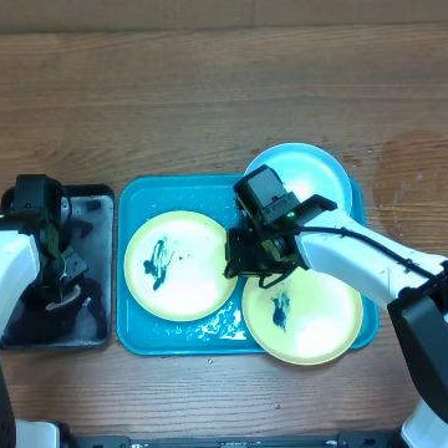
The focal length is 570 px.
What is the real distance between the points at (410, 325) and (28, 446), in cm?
40.6
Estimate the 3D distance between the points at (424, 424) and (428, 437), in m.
0.022
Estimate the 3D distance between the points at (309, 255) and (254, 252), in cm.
16.2
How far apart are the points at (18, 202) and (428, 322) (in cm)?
48.9
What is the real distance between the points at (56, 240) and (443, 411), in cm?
44.8
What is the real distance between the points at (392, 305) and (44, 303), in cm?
49.1
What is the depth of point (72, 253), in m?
0.814
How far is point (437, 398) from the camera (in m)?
0.488
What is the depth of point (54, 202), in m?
0.734
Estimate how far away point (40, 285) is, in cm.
75.6
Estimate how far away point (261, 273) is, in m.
0.825
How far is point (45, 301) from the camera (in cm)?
78.8
